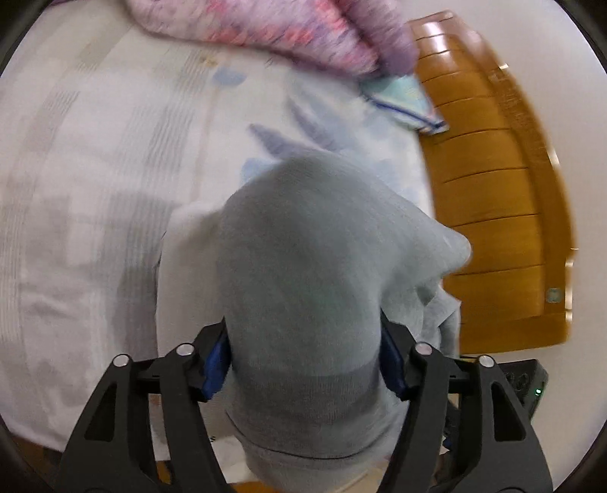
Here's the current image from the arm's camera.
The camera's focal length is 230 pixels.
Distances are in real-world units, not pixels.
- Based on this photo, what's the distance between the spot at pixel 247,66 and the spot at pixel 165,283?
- 45.9 cm
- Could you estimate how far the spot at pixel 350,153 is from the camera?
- 53.3 cm
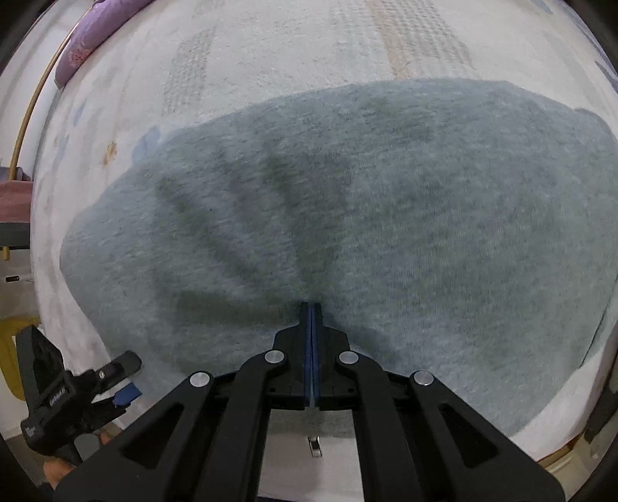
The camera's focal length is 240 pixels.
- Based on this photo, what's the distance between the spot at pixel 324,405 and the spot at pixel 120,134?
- 29.6 cm
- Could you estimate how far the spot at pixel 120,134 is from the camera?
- 17.3 cm
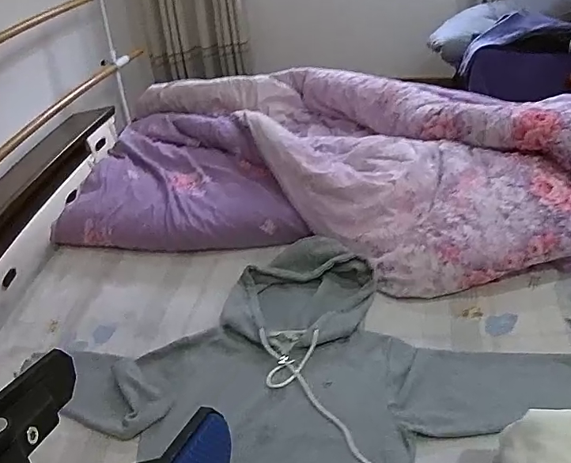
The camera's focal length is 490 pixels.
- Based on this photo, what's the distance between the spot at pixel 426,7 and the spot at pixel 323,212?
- 252.0 cm
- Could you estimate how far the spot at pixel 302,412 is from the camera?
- 77.9 cm
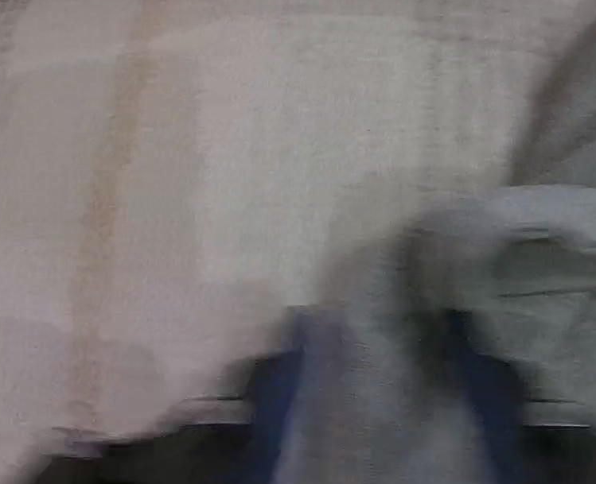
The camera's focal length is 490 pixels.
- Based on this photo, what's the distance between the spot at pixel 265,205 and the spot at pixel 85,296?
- 6.4 cm
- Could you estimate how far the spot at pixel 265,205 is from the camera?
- 14.2 cm
